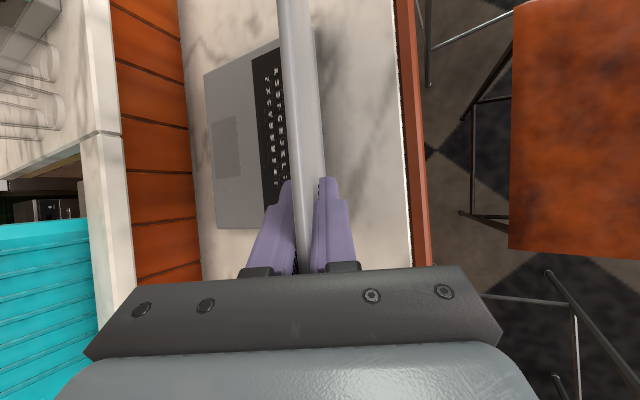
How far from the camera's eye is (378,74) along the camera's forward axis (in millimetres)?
287

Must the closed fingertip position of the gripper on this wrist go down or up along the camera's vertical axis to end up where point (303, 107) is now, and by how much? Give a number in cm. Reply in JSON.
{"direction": "up", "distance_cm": 4.2}

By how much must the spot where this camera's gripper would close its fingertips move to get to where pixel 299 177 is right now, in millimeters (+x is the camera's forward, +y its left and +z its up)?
(-61, 3, 7)

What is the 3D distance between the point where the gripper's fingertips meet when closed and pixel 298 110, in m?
0.069

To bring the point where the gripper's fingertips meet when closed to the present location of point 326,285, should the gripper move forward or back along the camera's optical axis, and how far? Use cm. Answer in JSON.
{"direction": "back", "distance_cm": 9.1}

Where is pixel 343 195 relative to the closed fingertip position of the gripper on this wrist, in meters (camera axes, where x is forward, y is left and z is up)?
(0.165, -0.037, 0.004)

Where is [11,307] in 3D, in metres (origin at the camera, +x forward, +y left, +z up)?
(0.310, 0.410, -0.143)

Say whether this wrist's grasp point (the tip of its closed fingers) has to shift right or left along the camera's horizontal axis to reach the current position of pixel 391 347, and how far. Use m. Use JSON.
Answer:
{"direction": "right", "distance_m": 0.020}

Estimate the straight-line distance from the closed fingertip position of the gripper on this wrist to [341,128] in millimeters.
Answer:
189

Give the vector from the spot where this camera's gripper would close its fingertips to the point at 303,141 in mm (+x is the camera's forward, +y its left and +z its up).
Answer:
(-54, 2, 23)

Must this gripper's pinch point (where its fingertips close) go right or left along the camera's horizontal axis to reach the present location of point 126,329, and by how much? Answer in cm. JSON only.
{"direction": "left", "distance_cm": 4.3}

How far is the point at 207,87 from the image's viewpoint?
0.411 m

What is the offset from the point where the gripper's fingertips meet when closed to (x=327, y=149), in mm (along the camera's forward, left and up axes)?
(172, -16, 69)

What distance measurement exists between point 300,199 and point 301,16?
127 millimetres

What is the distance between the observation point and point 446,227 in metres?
1.068

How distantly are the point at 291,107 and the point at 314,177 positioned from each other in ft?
0.197

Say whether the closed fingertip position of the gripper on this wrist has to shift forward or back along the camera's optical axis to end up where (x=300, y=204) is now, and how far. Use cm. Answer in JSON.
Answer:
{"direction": "back", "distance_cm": 6.1}

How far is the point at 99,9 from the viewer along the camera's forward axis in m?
0.336

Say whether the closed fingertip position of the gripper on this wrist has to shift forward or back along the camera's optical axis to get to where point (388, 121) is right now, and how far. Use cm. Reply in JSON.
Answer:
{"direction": "forward", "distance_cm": 13.1}

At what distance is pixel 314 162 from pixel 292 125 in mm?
67
